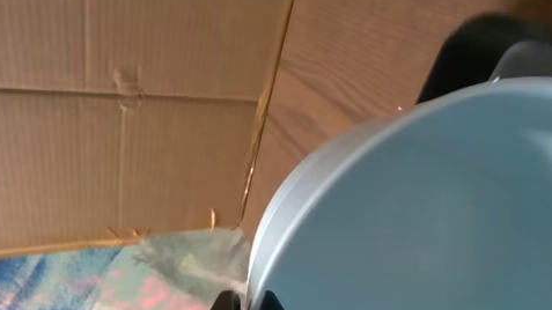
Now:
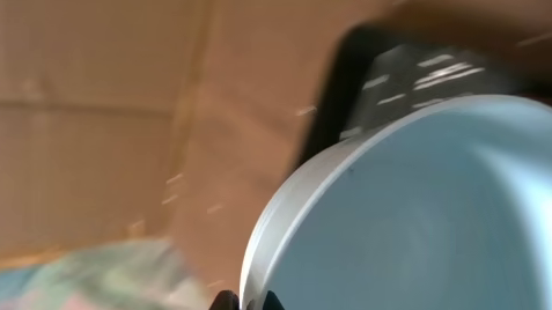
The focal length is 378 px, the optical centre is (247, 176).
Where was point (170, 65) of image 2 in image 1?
[254, 53]
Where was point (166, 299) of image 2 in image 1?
[237, 286]
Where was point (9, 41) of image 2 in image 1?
[100, 33]
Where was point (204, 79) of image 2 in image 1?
[288, 68]
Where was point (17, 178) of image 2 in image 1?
[105, 165]
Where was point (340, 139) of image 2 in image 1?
hidden
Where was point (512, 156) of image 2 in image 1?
moved
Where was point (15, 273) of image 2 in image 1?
[102, 252]
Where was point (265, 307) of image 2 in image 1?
on the gripper
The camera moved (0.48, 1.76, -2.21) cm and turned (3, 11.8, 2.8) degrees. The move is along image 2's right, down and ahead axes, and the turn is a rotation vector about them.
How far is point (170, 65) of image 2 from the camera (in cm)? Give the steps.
In image 1: (254, 53)
Lens distortion: small
Without the rotation = (254, 53) rotated by (-3, -11.8, -2.8) degrees = (170, 74)
Disparity in y = 74 - 65 = 9 px, too small to triangulate
Depth by eye ≈ 47.7 cm
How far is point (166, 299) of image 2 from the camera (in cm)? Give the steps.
In image 1: (237, 286)
Lens distortion: small
Without the rotation = (237, 286) rotated by (-3, -11.8, -2.8) degrees = (163, 313)
Disparity in y = 313 - 299 = 14 px
Pixels from centre = 313 - 176 = 137 px
Depth = (focal length · move down - pixels from centre · move ahead) / disparity = (378 · 1.76 - 137 · (-2.21)) / 14 = (665.28 - (-302.77)) / 14 = 968.05 / 14 = 69.1 cm
